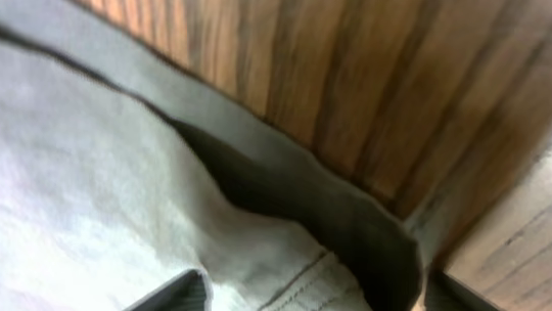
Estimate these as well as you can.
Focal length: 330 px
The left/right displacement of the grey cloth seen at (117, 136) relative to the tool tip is 4.7 centimeters to the left.
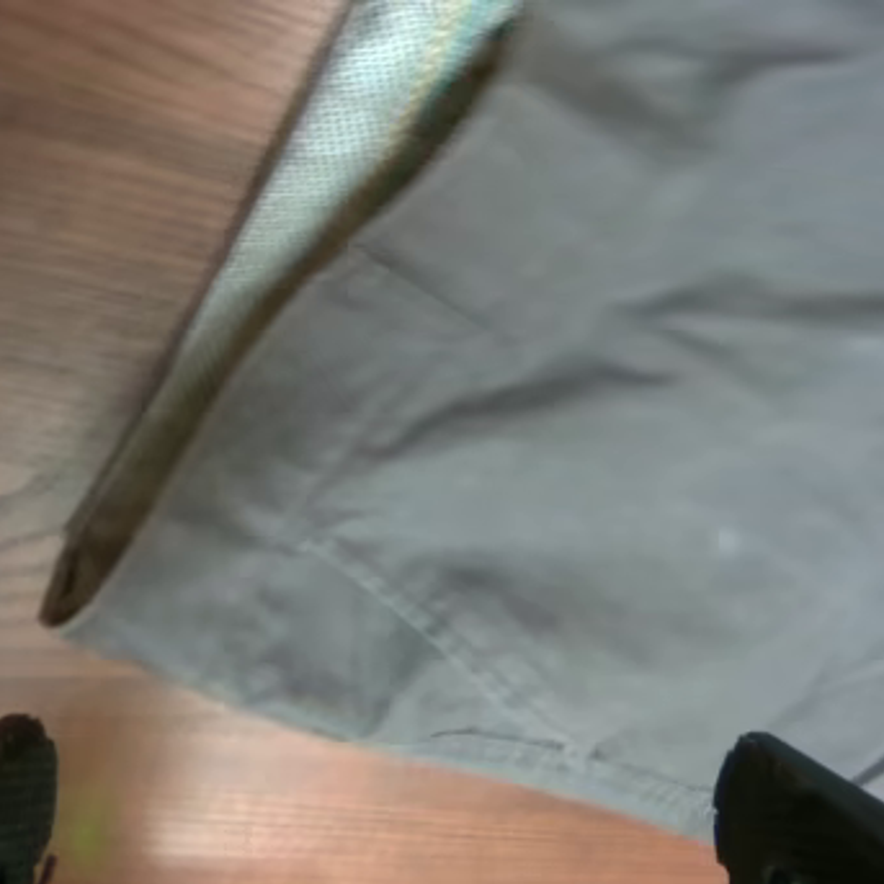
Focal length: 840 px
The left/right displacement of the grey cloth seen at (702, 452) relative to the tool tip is 8.8 centimeters to the right.
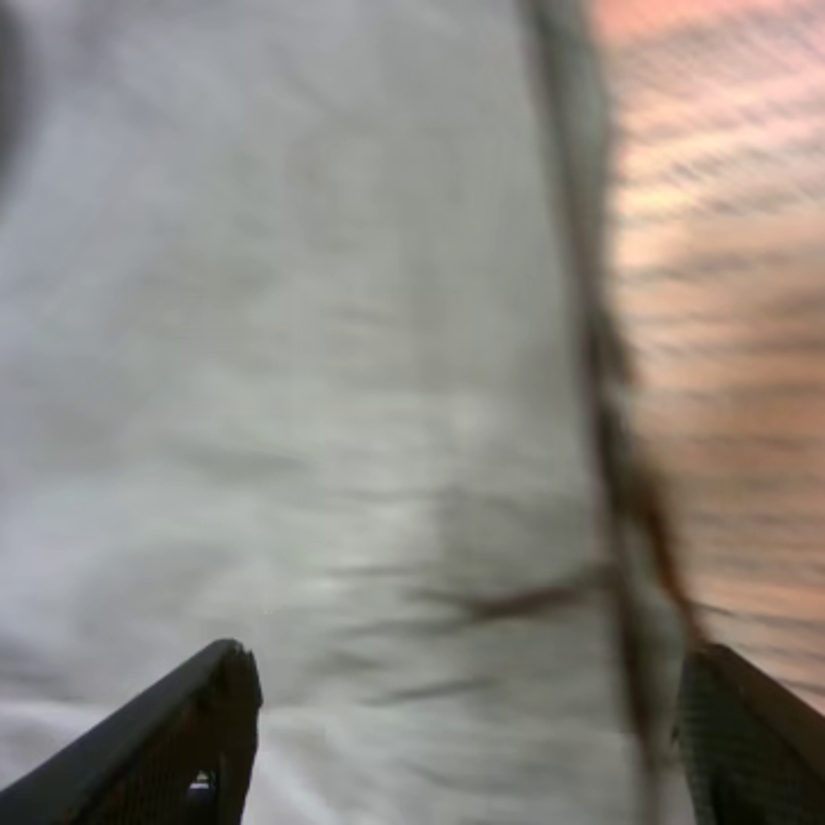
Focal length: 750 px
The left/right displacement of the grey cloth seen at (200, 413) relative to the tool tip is 7.0 centimeters to the left.
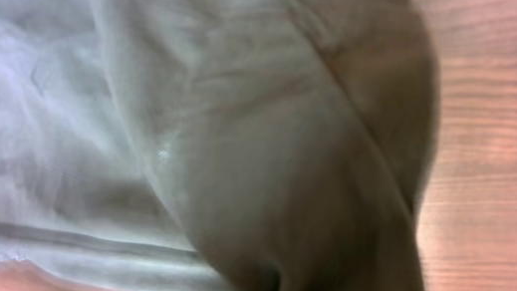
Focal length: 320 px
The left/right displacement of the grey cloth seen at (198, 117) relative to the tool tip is 6.4 centimeters to the left.
